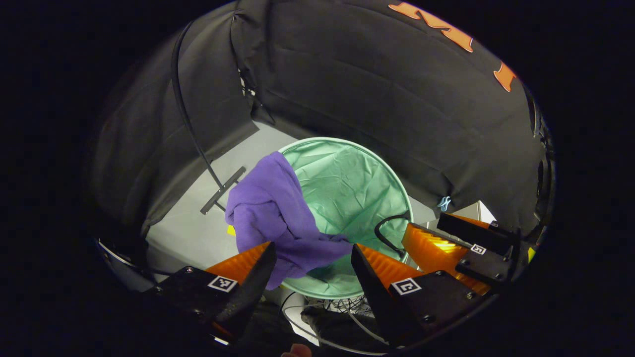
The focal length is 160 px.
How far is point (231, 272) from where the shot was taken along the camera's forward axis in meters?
0.084

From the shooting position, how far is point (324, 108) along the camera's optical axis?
735mm

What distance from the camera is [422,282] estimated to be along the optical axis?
2.45 inches

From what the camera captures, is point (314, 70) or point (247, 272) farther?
point (314, 70)

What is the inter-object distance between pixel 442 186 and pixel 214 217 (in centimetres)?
129.7

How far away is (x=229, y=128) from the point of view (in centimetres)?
71.5

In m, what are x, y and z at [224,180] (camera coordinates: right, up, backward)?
(-0.446, 0.002, -0.675)

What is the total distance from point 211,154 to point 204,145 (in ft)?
0.259

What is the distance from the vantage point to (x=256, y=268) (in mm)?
98

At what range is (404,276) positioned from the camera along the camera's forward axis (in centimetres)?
8.1

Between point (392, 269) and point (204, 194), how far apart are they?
0.805 meters

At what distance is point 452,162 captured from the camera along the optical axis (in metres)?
0.626

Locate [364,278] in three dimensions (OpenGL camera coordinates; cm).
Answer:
(3.8, -8.9, -10.0)

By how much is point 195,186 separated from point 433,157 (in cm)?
128.7

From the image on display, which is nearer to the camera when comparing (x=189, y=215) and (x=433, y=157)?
(x=189, y=215)

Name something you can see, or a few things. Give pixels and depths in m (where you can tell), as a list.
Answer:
- laundry hamper (347, 169)
- floor (198, 233): 0.535 m
- garment (273, 208)

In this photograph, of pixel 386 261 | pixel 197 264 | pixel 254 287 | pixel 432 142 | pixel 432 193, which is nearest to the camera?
pixel 254 287

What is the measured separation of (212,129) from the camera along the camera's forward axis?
24.78 inches
